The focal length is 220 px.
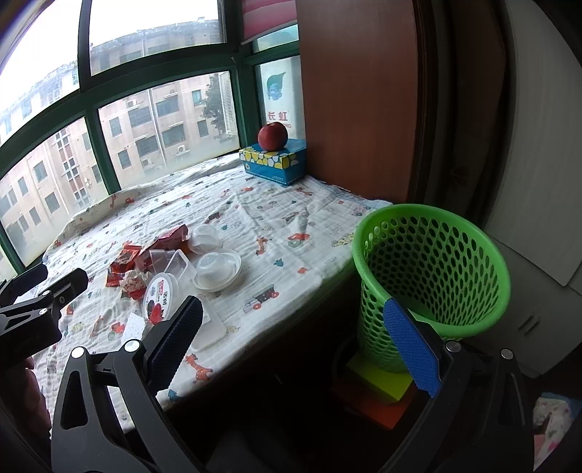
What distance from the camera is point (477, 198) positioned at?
547 mm

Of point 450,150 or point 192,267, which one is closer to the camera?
point 192,267

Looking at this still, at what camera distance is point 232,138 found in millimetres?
915

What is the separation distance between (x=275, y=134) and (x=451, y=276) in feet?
1.85

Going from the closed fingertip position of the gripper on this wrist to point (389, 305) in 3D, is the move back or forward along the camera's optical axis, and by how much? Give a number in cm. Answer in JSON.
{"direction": "back", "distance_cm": 2.7}

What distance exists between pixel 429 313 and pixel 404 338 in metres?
0.45

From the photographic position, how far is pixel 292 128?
107.3cm

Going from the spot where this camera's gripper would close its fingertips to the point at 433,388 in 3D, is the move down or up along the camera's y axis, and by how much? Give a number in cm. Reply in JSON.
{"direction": "down", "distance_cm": 1.6}

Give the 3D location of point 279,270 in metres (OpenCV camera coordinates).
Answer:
(-0.022, 0.056, 0.351)

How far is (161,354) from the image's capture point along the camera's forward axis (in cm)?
6.6

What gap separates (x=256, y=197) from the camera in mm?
578

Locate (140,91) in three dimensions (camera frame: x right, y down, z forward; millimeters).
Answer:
(-546, -512, 534)

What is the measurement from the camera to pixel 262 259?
0.38 m

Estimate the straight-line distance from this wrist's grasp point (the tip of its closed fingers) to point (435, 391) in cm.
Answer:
9.3

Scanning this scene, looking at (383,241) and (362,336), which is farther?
(383,241)

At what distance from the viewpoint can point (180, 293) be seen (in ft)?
0.92

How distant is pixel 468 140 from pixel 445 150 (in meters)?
0.09

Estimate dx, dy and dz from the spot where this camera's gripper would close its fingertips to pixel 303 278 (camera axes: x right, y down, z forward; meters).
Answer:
(0.014, 0.028, 0.197)

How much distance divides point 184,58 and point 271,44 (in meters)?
0.33

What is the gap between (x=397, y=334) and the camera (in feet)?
0.30

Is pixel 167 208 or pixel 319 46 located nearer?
pixel 319 46

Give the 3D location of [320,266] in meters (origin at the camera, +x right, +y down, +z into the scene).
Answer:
(0.042, 0.049, 0.342)

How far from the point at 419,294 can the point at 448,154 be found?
0.44m

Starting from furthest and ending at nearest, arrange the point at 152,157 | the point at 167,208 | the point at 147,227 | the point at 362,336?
1. the point at 152,157
2. the point at 167,208
3. the point at 147,227
4. the point at 362,336

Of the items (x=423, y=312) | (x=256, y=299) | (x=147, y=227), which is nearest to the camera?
(x=256, y=299)

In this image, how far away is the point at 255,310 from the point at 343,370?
0.872ft

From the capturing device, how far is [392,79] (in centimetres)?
31.1
